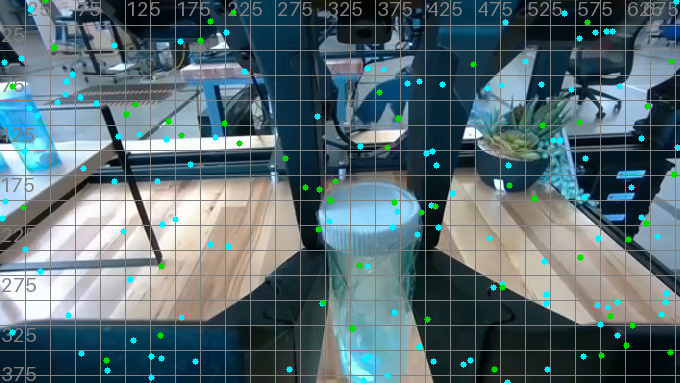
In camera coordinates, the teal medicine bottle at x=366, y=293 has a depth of 9.5 cm.
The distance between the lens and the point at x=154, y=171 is 55.5 cm.
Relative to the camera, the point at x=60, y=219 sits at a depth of 46.6 cm.
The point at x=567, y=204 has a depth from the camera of 45.6 cm.
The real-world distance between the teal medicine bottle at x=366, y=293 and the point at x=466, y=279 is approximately 3.0 cm.
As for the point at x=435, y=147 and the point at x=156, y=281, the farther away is the point at x=156, y=281.
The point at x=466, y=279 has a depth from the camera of 7.6 cm.
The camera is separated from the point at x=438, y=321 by 8.0 cm.
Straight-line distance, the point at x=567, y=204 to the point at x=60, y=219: 68.8 cm.
